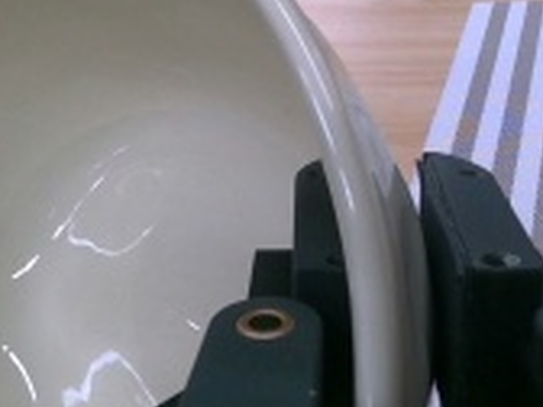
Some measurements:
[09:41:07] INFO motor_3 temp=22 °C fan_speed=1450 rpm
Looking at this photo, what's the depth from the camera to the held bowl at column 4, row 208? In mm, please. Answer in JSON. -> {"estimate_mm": 187}
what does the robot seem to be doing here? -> it seems to be gripping a bowl by its rim, maybe to pick it up or put it down.
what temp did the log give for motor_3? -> 22 °c
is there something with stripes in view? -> yes, there's a striped cloth or mat at the upper right.
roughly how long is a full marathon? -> about 42.2 km, or 26.2 miles
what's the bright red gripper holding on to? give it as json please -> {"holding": "the rim of a pale, shiny bowl", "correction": "the gripper is black, not bright red"}
